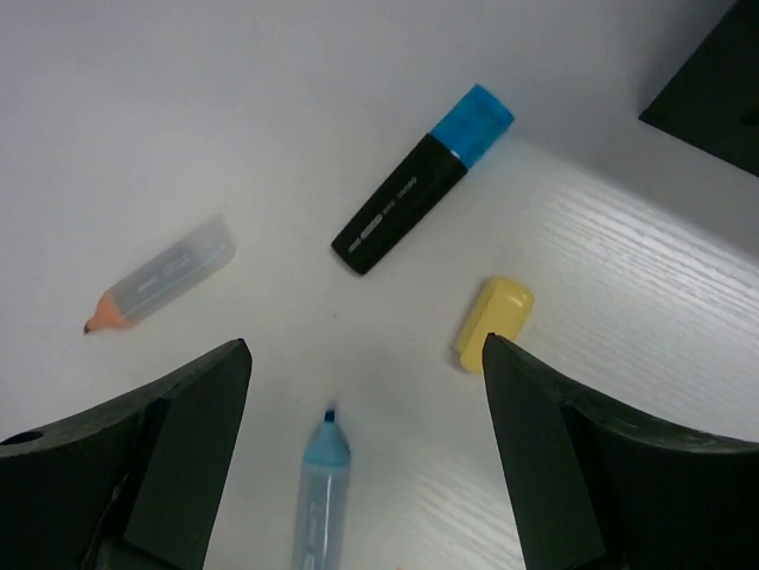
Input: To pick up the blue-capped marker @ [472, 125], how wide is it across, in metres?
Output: 0.025 m.
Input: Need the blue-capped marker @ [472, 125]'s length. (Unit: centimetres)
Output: 10.4 cm.
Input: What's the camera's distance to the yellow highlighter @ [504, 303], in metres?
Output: 0.211 m.
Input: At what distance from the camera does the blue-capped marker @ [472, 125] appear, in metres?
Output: 0.215 m.
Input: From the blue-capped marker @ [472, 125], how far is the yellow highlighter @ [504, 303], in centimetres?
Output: 8.3 cm.
